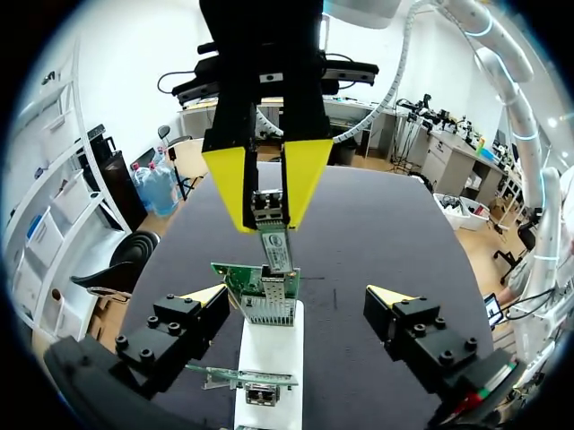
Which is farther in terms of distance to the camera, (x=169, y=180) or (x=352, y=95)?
(x=352, y=95)

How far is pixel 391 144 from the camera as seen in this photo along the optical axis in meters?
2.317

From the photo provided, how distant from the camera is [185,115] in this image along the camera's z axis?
2045 millimetres

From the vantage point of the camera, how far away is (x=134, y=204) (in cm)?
125.5

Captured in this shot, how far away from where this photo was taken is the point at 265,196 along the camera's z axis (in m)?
0.078

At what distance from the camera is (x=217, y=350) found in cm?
19.0

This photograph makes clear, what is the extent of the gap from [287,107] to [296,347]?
0.240 metres

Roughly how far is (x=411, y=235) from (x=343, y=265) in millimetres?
182

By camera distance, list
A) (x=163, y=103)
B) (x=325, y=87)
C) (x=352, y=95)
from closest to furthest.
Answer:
(x=325, y=87), (x=163, y=103), (x=352, y=95)

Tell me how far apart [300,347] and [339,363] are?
58 millimetres

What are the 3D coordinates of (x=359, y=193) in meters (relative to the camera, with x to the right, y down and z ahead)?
(0.160, -0.066, 0.456)

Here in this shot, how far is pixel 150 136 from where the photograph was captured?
1.605 metres

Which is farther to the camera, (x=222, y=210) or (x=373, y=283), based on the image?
(x=222, y=210)

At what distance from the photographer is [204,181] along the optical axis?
477 mm

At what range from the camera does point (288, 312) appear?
17.3 cm

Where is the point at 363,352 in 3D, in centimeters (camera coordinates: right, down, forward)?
(9.1, 17.9, 19.5)

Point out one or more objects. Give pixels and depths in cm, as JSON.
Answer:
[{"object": "green card", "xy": [235, 276], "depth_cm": 13.4}, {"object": "white stand", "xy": [269, 364], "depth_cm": 17.2}, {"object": "slim module", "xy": [274, 240], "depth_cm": 9.1}, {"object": "metal port", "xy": [273, 286], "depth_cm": 12.6}]

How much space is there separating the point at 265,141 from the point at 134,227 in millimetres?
2225
